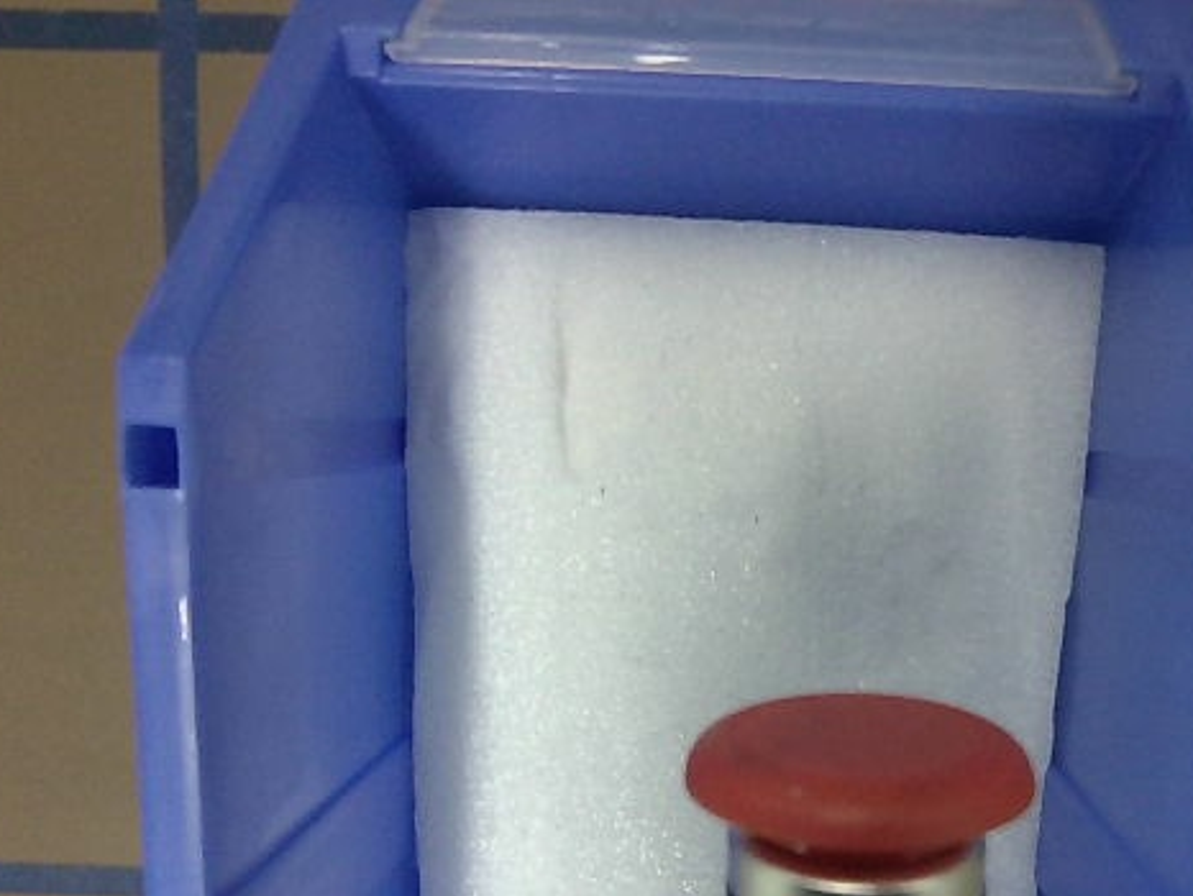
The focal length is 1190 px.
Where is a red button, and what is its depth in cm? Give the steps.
Pixel: (869, 776)
Edge pixels: (687, 776), (1032, 776)
Size in pixels = 1032 − 687 = 345 px
True size ≈ 3.7 cm
Distance from the camera = focal length × true size ÷ size in pixels = 1190 × 3.7 ÷ 345 = 12.8 cm
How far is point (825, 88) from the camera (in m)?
0.23
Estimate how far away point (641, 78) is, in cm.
23.3
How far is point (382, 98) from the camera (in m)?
0.24
